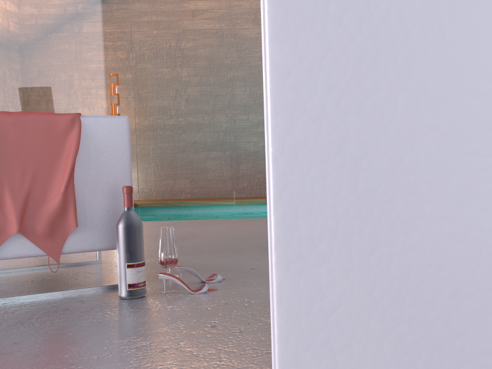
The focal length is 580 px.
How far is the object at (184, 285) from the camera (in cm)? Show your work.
Opposite edges: (164, 288), (217, 289)
Physical size: about 21.2 cm
Size in pixels = sqrt((217 - 164)^2 + (289 - 288)^2) = 53 px
Depth = focal length * physical size / size in pixels = 580 * 21.2 / 53 = 232.0 cm
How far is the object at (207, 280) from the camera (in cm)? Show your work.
Opposite edges: (175, 268), (225, 278)
Physical size: about 22.3 cm
Size in pixels = sqrt((225 - 175)^2 + (278 - 268)^2) = 51 px
Depth = focal length * physical size / size in pixels = 580 * 22.3 / 51 = 253.6 cm
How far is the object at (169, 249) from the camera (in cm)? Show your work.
Opposite edges: (168, 226), (168, 272)
Physical size: about 21.1 cm
Size in pixels = 272 - 226 = 46 px
Depth = focal length * physical size / size in pixels = 580 * 21.1 / 46 = 266.0 cm
